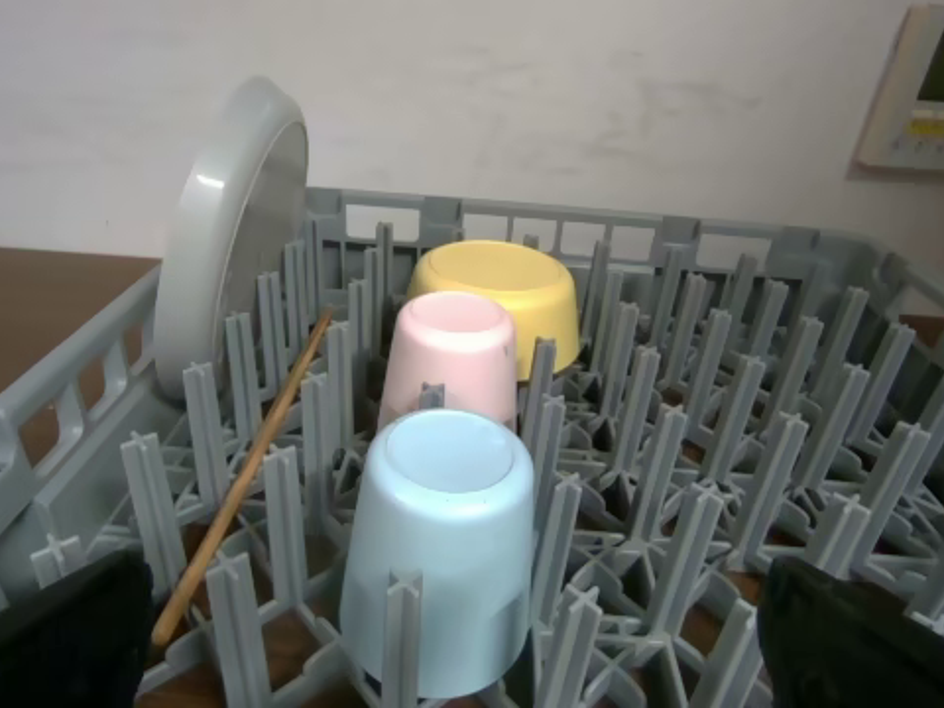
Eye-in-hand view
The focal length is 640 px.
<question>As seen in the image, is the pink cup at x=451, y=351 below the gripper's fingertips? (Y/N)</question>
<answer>N</answer>
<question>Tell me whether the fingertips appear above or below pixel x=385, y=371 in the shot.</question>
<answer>below</answer>
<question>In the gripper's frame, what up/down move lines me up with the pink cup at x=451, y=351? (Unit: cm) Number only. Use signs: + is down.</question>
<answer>4.9</answer>
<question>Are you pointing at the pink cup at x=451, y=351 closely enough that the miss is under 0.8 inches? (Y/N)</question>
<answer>N</answer>
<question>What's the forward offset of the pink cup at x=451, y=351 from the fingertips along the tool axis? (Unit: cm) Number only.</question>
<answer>19.2</answer>
